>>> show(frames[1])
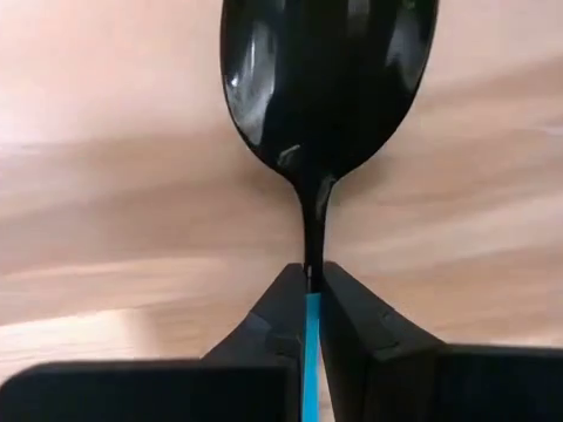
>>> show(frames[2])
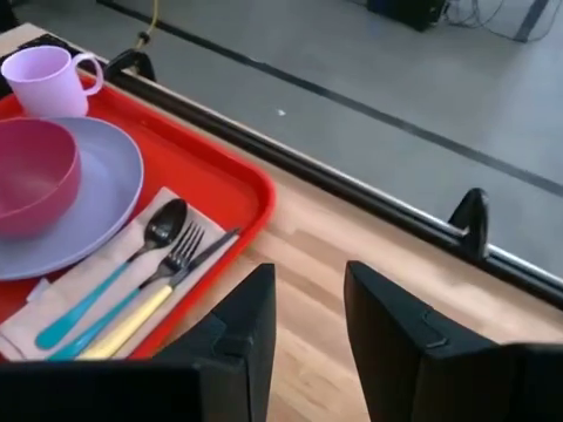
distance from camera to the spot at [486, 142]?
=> 1946 mm.
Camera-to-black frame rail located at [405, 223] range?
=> 468 mm.
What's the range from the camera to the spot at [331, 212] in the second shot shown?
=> 484 mm.
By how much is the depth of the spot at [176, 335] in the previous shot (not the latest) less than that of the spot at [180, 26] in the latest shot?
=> 2652 mm.
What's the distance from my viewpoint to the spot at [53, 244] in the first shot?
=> 111 mm.
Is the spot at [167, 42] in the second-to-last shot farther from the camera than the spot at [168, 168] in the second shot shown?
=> Nope.
